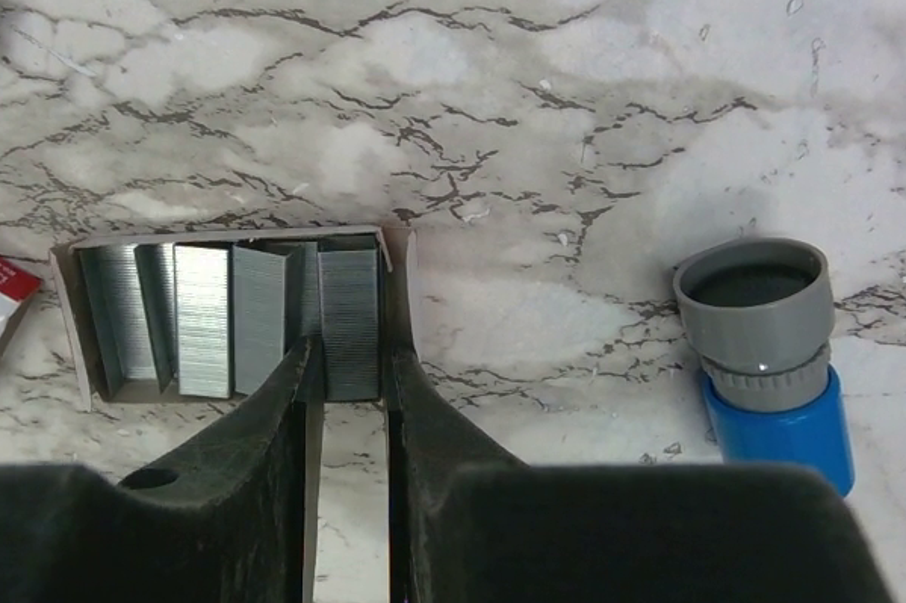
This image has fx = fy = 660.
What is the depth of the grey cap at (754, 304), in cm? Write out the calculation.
Actual span ≈ 3.9 cm
Edge pixels: (745, 240), (771, 411)
Apparent span = √((771 - 745)² + (411 - 240)²) = 173 px
Distance = focal length · actual span / apparent span = 660 · 3.9 / 173 = 14.9 cm
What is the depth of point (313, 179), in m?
0.145
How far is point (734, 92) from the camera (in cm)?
14.0
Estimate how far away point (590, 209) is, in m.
0.149
